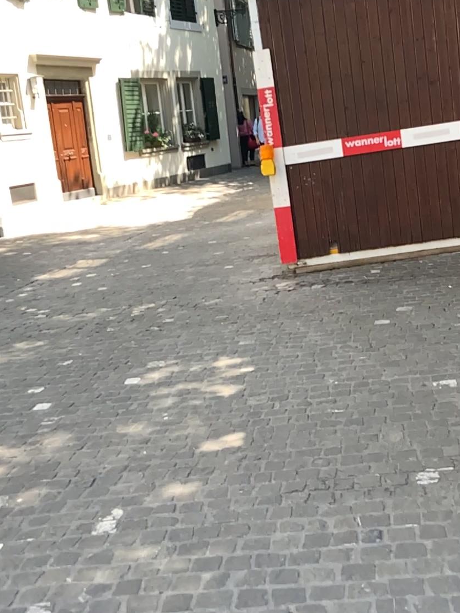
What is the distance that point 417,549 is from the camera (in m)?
2.64

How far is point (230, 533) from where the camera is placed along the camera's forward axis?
291 cm

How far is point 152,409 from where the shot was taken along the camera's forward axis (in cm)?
444

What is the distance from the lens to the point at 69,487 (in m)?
3.54

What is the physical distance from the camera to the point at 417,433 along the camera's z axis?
3.57 metres

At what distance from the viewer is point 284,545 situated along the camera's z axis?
2.78m

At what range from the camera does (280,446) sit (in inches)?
144
